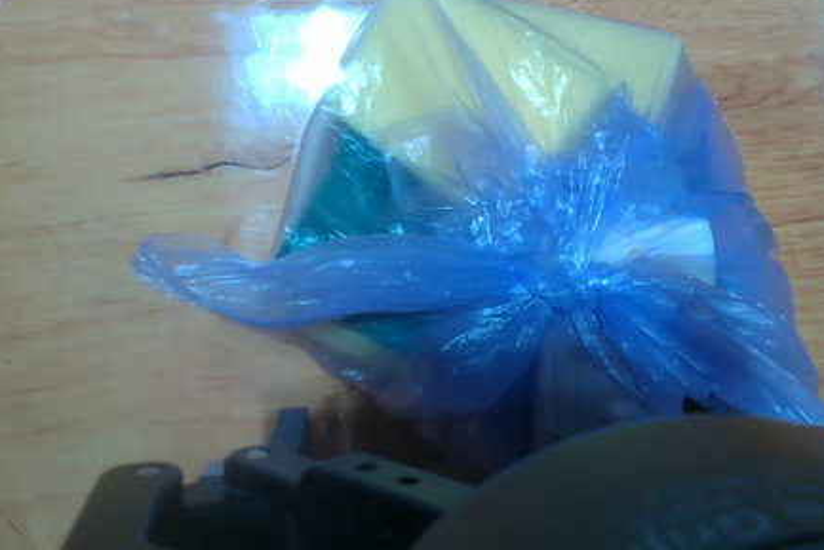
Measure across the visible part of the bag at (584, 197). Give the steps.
True span ≈ 19.7 cm
Edge pixels: (441, 446), (676, 39)
Span in pixels = √((676 − 441)² + (446 − 39)²) = 470 px
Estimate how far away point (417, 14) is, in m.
0.35
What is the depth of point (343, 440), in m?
0.43
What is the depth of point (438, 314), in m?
0.32
